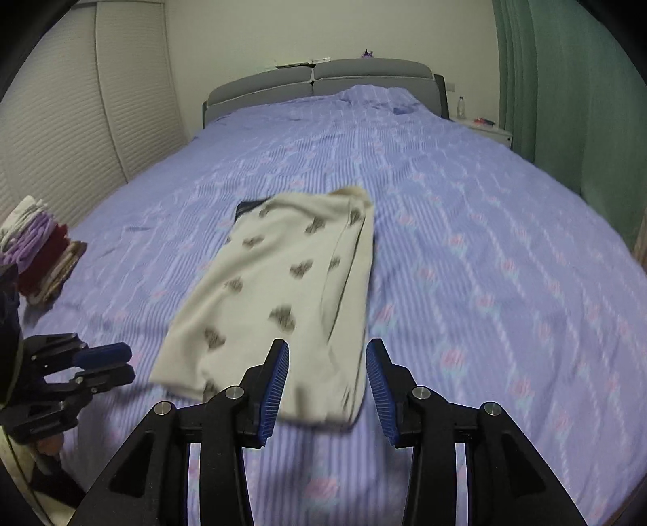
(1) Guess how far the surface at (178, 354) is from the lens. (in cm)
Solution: Approximately 17.8 centimetres.
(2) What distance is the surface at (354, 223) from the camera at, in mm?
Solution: 238 millimetres or so.
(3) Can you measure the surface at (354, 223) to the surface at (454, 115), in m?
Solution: roughly 2.121 metres
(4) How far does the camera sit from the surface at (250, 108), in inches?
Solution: The surface at (250, 108) sits about 55.1 inches away.
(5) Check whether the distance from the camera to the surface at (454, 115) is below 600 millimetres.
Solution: No
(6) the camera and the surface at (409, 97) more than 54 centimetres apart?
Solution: Yes
